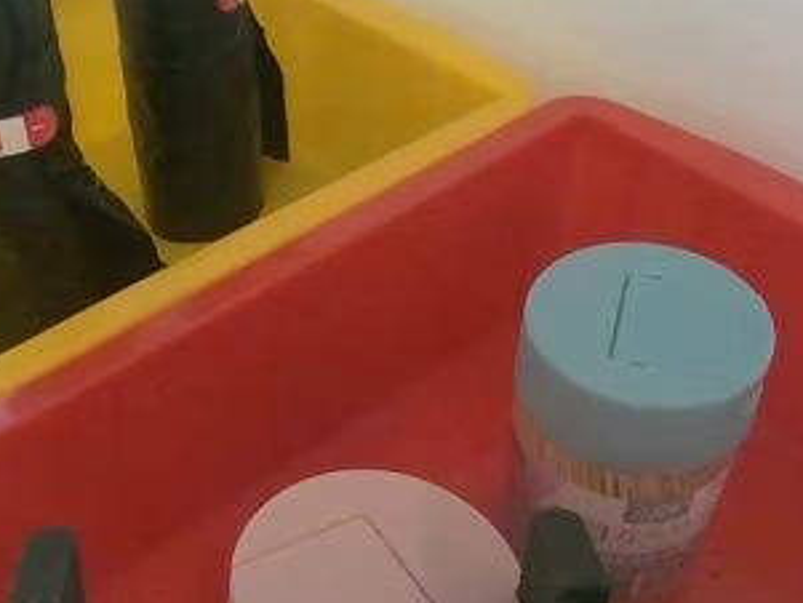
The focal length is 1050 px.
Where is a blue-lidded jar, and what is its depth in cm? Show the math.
Location: (649, 342)
Opposite edges: (518, 385), (738, 450)
Apparent size = sqrt((738 - 518)^2 + (450 - 385)^2) = 229 px
Real size: about 4.4 cm
Distance = focal length * real size / apparent size = 1050 * 4.4 / 229 = 20.2 cm
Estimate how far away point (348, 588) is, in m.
0.172
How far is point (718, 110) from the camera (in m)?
0.309
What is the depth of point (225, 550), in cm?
27.0
